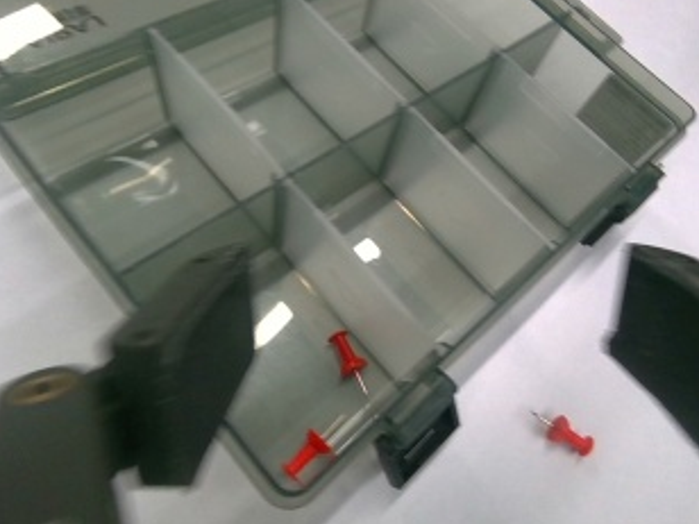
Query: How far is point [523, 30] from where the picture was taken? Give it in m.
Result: That's 0.205 m.
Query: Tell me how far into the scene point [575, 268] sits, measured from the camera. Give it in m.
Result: 0.189 m.
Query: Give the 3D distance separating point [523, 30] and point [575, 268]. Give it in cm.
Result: Best guess: 10.4 cm.
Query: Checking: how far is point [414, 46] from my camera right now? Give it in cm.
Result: Approximately 20.4 cm.
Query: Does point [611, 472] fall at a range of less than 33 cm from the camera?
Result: yep
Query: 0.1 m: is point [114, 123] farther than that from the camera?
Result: yep
